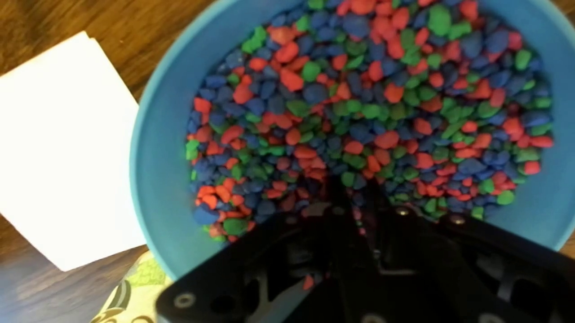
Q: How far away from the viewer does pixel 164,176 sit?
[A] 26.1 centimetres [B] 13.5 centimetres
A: [B]
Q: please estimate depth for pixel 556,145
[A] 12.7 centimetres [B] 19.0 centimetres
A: [A]
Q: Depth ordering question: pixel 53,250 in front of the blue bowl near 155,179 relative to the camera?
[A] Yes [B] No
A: [B]
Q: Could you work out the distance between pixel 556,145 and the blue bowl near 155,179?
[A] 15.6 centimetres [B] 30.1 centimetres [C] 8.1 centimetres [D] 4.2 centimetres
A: [A]
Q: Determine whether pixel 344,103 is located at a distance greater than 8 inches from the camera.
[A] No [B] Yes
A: [A]
